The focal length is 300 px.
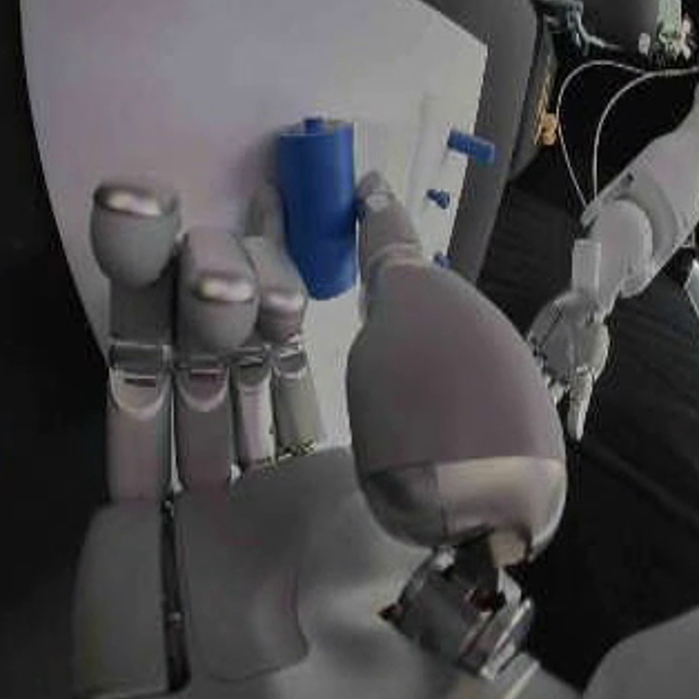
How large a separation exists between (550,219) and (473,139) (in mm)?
2709

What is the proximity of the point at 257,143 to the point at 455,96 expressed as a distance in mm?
218

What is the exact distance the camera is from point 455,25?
7.10 inches

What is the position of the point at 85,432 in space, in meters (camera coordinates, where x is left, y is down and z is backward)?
(0.112, 0.035, -0.099)

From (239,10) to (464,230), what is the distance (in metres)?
0.433

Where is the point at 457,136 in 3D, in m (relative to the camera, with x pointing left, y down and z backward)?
(-0.099, -0.145, -0.226)

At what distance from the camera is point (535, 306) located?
1408 millimetres

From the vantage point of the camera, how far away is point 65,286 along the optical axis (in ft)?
0.233

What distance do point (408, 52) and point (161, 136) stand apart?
0.161 metres

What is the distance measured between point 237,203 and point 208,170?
0.019 metres

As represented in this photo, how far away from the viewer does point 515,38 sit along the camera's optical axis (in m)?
0.328

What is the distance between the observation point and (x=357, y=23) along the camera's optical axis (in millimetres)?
112

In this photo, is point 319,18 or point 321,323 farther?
point 321,323

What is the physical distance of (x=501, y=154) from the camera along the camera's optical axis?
483mm

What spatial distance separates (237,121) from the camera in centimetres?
9.4

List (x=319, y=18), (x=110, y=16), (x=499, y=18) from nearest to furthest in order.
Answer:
(x=110, y=16) < (x=319, y=18) < (x=499, y=18)

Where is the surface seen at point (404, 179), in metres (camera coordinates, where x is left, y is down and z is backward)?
(-0.043, -0.102, -0.208)

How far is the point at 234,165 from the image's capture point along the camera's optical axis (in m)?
0.103

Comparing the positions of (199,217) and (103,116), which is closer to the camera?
(103,116)

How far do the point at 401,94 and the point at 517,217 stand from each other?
2.493 metres

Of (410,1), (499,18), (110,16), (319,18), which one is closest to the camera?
(110,16)

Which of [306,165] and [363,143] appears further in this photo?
[363,143]

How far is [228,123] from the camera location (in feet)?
0.301
